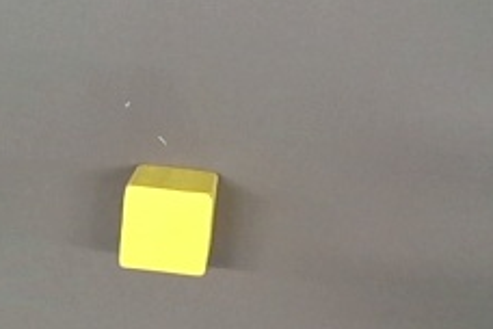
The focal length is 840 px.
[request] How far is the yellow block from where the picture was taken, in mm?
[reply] About 469 millimetres.
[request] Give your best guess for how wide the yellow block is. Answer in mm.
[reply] About 48 millimetres.
